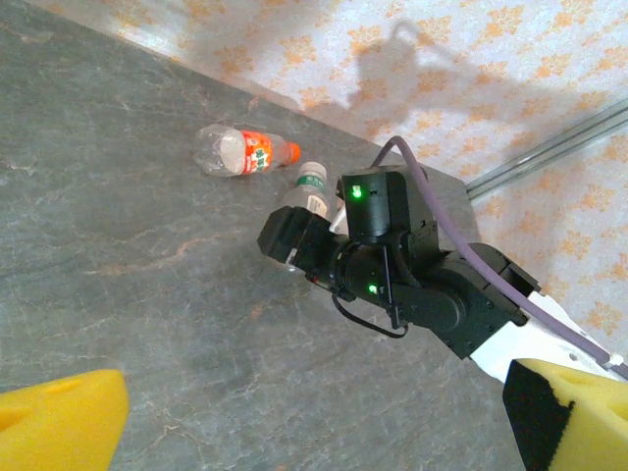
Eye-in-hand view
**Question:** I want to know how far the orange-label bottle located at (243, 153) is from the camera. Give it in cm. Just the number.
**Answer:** 47.2

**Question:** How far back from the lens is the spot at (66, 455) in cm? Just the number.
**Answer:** 7.4

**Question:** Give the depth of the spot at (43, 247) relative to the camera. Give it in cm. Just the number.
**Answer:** 35.7

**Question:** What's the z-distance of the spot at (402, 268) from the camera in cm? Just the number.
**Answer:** 29.7

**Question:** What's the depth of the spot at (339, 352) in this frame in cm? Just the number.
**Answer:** 50.8

